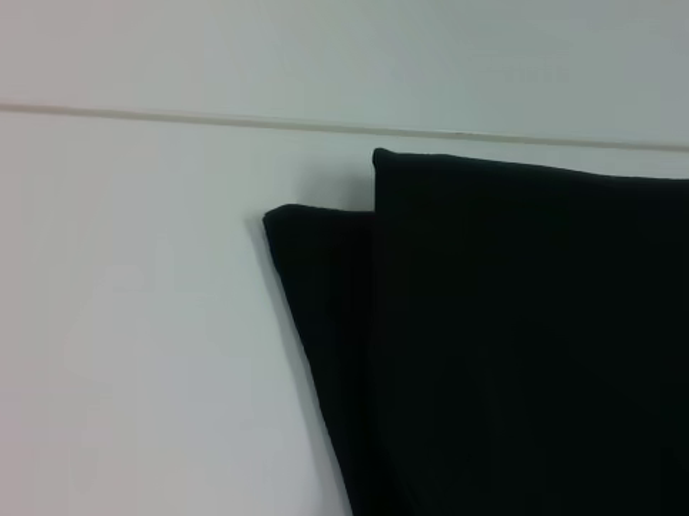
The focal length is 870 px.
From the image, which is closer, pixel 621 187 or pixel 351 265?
pixel 351 265

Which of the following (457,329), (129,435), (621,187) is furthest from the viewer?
(621,187)

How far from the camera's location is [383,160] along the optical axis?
32.3 cm

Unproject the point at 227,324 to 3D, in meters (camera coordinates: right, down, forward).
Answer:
(-0.035, 0.020, 0.261)

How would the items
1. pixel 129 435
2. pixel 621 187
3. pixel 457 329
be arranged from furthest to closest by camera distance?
pixel 621 187 > pixel 457 329 > pixel 129 435

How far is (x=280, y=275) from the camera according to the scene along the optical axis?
0.907 feet

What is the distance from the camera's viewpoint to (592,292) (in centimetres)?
31.5

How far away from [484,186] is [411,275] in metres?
0.062

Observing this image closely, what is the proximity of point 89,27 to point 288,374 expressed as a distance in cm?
16.2

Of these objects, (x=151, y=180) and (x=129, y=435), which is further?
(x=151, y=180)

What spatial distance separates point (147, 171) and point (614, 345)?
0.557ft

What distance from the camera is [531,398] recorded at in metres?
0.275

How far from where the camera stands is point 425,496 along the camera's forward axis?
0.782 feet

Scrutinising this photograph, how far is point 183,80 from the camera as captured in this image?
0.327 metres

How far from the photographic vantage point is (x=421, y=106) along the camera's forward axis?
0.364 meters

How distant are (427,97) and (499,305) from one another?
113 mm

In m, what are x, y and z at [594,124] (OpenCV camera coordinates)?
(0.115, -0.061, 0.396)

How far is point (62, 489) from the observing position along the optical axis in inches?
8.44

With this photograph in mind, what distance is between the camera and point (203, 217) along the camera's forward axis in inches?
11.25

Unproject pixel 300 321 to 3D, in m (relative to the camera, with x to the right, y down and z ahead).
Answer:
(-0.014, 0.019, 0.266)

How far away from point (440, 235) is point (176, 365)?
109 millimetres

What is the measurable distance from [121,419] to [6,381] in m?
0.031

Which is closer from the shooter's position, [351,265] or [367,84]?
[351,265]
